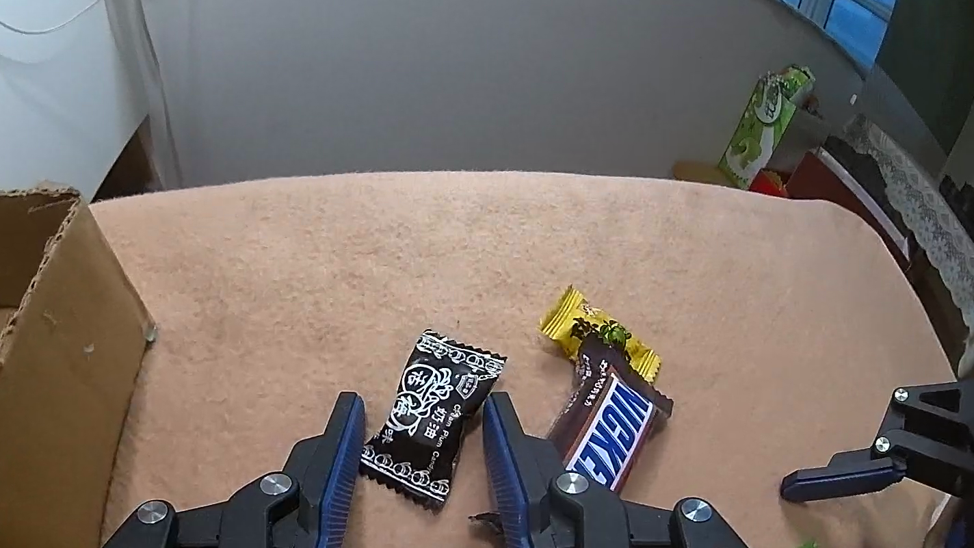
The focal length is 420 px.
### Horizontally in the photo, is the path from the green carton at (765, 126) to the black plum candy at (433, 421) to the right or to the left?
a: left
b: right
a

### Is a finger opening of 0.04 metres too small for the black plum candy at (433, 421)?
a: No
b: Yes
a

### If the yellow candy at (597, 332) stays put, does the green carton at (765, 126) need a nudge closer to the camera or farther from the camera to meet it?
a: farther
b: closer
b

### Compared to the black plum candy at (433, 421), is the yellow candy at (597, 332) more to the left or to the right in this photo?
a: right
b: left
a

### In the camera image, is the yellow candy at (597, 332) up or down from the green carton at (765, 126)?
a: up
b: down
b

